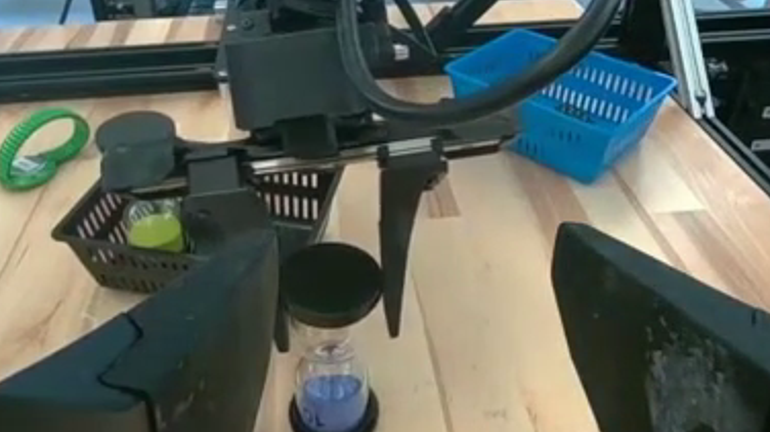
**Question:** Are my finger tips less than 40 centimetres off from the small hourglass at (328, 271)? (yes/no)
**Answer:** Yes.

